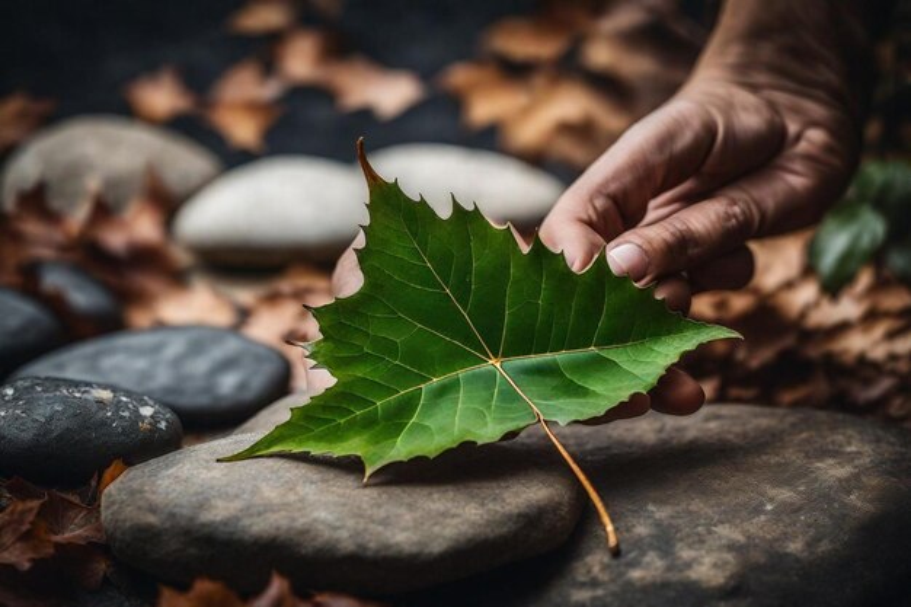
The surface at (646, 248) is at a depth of fifty-three centimetres.
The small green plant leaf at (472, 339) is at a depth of forty-eight centimetres.
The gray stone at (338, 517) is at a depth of forty-five centimetres.
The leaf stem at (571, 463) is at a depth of forty-six centimetres.
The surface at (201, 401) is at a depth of sixty-four centimetres.
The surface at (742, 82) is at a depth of sixty-eight centimetres.
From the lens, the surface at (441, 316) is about forty-eight centimetres away.
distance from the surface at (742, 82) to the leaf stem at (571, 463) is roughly twenty-nine centimetres
